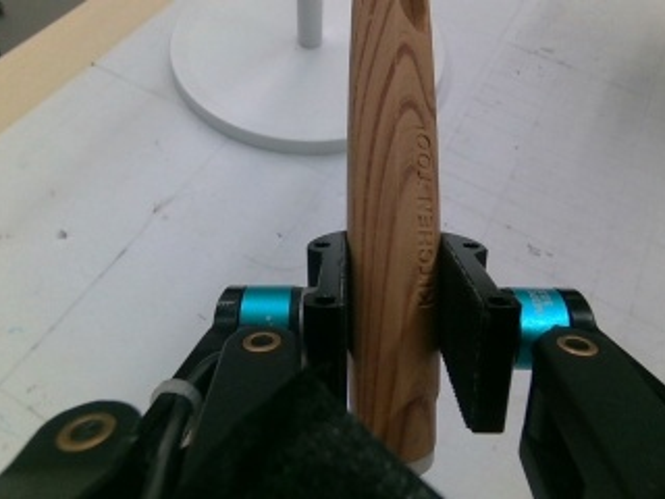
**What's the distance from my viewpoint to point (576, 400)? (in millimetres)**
It's roughly 49 millimetres from the lens.

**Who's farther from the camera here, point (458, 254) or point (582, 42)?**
Probably point (582, 42).

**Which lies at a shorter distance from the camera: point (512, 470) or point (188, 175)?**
That would be point (512, 470).

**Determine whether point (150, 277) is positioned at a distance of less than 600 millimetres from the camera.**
Yes.

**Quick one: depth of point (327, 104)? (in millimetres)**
The camera is 314 millimetres from point (327, 104).

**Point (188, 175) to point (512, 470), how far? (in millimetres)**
Roughly 250 millimetres in a straight line.

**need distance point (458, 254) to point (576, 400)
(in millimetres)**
Roughly 36 millimetres in a straight line.

